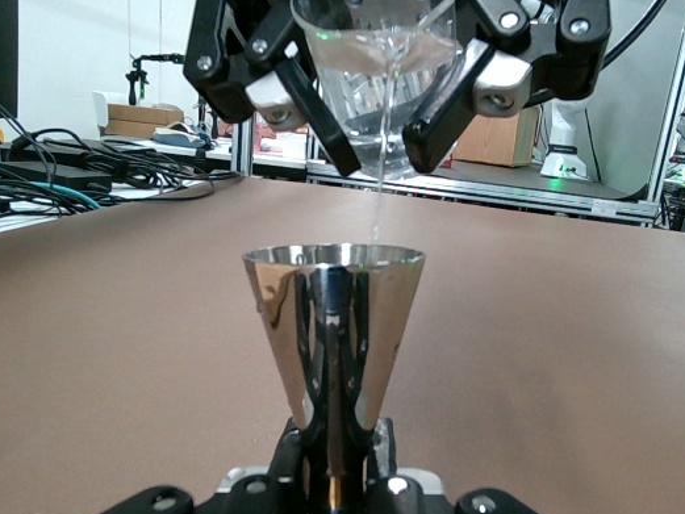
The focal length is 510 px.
- Find out if pixel (374, 199) is farther than 60 cm from the camera
Reply YES or NO.
= YES
- which is nearer, the tumbler at (376, 28) or the jigger at (330, 314)
= jigger
- How far back from the lens is pixel (166, 218) (cm)? Leave out the unit.
= 73.4
- Which is farther from the spot the photo was taken from, pixel (496, 53) or pixel (422, 481)?
= pixel (496, 53)
- Along the viewing direction, how far away is pixel (228, 352) (cm)? Leave out the unit.
= 35.3
- Compared to pixel (321, 209), how much farther from the lens is pixel (640, 146) (cm)? Leave out the unit.
= 92.1
- how far is the tumbler at (376, 28) from pixel (228, 352) in real life
Give it in cm. Leave out the unit.
= 24.2
